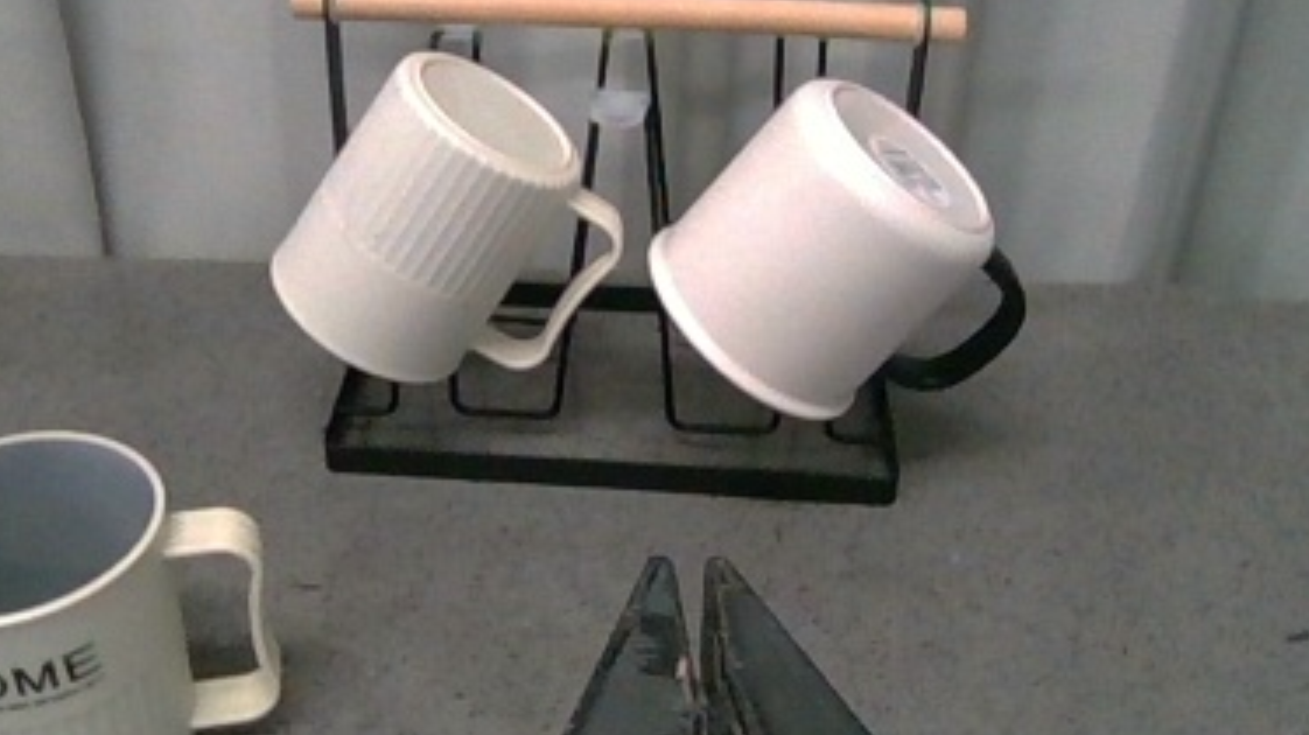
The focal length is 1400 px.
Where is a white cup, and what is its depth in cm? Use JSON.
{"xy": [841, 225], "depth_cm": 45.2}
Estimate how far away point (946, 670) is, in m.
0.468
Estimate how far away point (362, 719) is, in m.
0.451
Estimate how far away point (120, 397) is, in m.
0.606
